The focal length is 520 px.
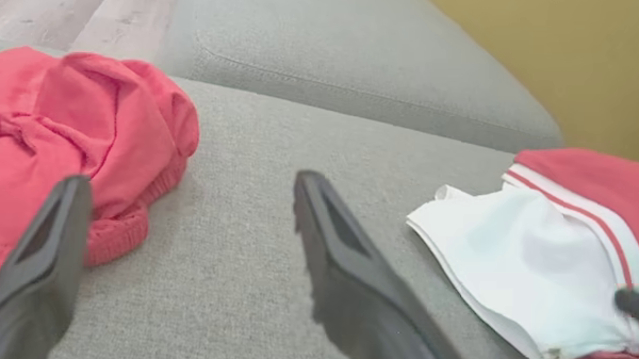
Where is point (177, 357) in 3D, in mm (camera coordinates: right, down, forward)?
(-61, 78, 224)

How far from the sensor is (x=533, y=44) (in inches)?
38.18

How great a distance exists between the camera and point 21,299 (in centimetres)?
6.9

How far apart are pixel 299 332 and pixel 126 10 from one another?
1.557 metres

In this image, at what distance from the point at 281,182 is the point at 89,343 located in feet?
0.568

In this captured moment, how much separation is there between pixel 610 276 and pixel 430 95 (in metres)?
0.441

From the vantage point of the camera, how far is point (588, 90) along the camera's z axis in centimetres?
83.9

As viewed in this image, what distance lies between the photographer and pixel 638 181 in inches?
13.93

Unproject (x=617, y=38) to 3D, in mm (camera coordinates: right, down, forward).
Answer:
(402, -196, 811)

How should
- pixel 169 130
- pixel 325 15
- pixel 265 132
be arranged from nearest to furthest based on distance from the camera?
pixel 169 130 → pixel 265 132 → pixel 325 15

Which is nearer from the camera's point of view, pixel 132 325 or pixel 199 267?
pixel 132 325

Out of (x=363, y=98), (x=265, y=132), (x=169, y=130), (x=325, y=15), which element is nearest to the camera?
(x=169, y=130)

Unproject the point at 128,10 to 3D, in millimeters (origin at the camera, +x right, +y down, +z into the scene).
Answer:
(-603, -546, 1562)

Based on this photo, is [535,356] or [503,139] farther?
[503,139]

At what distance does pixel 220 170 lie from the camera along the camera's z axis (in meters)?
0.341

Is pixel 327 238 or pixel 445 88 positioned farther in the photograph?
pixel 445 88

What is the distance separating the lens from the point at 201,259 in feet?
0.889

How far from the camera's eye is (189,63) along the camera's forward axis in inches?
25.65

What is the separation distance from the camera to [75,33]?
1.291 m

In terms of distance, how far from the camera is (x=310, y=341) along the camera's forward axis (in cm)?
25.7

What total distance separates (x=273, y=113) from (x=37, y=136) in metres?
0.245

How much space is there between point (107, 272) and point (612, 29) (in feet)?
2.665

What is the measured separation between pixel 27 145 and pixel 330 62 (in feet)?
1.640
